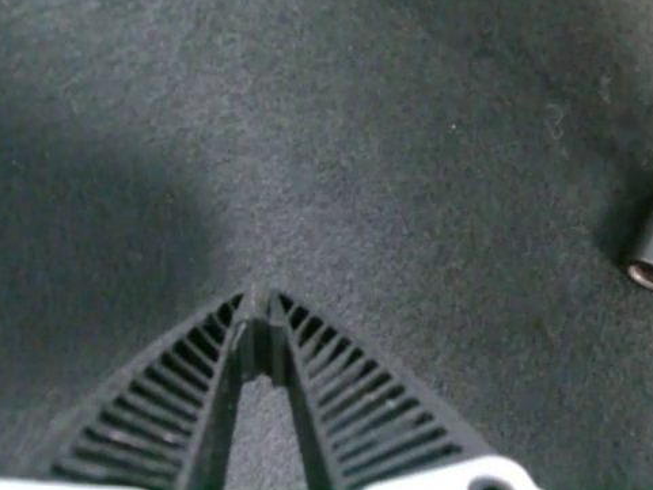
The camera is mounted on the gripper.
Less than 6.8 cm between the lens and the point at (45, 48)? nope
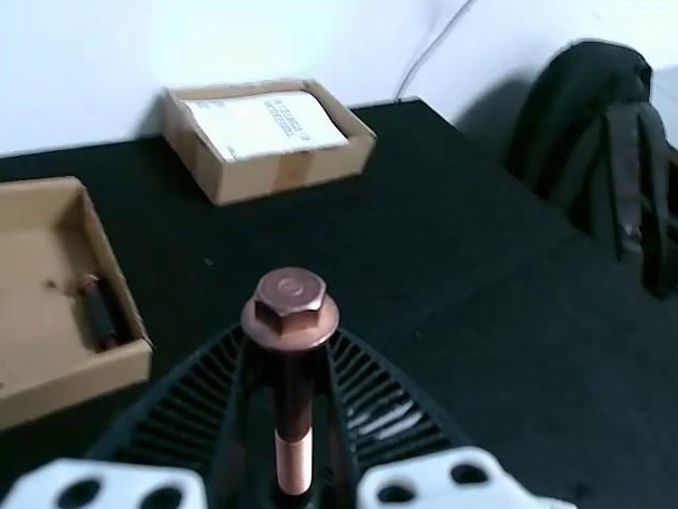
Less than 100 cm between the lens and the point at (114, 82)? yep
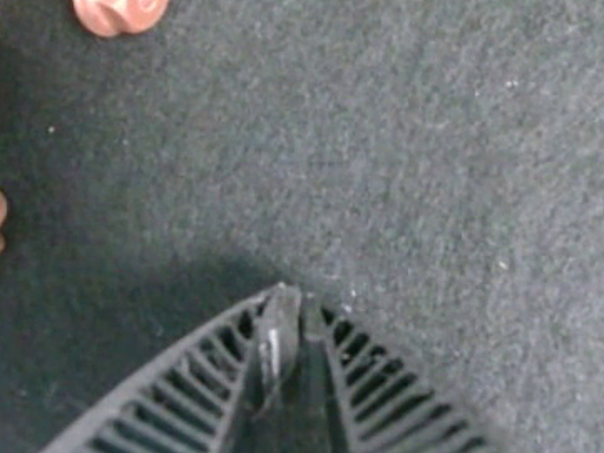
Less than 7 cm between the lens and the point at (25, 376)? nope
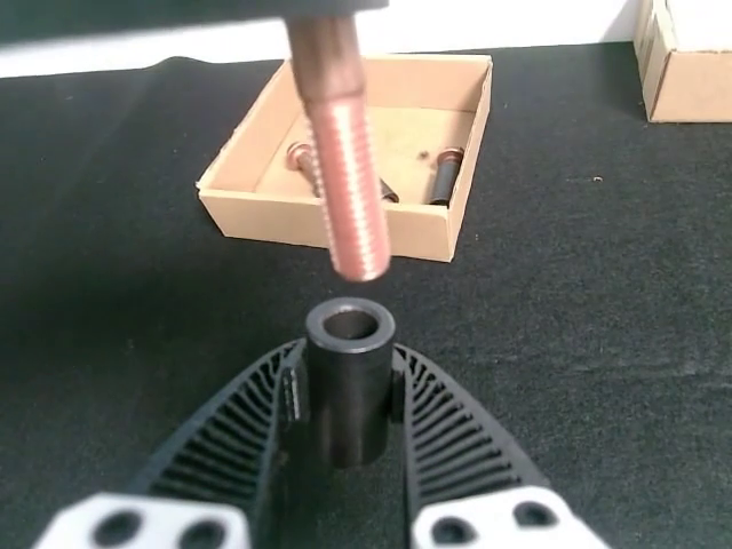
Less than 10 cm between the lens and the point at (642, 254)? nope
